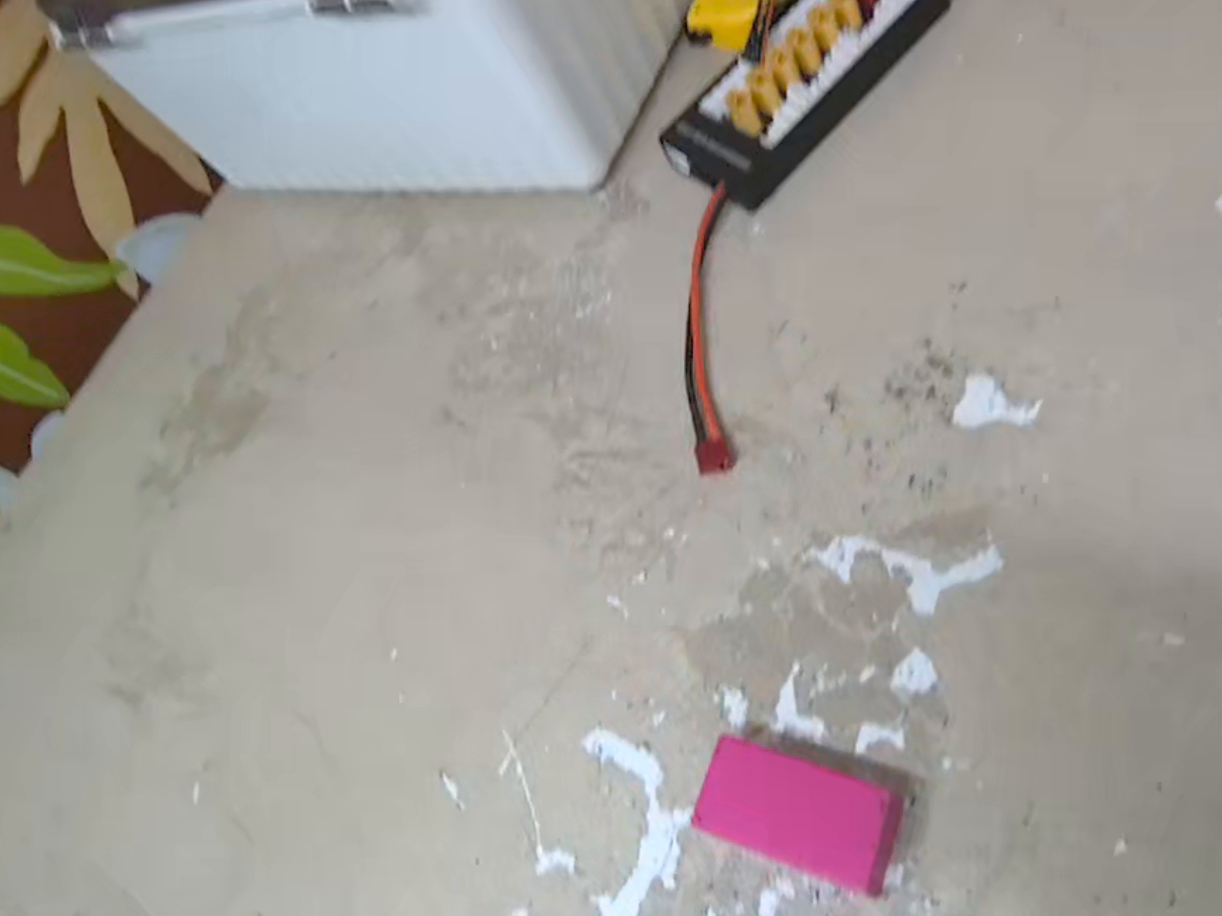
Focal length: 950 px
<question>If the robot turned its wrist camera as little as possible so that the magenta wooden block at pixel column 820, row 820 ended up dead centre, would it turn right or left?
[A] right
[B] left</question>
<answer>A</answer>
<question>Is the magenta wooden block at pixel column 820, row 820 neither left of the centre nor in the exact middle of the photo?
[A] yes
[B] no</question>
<answer>A</answer>
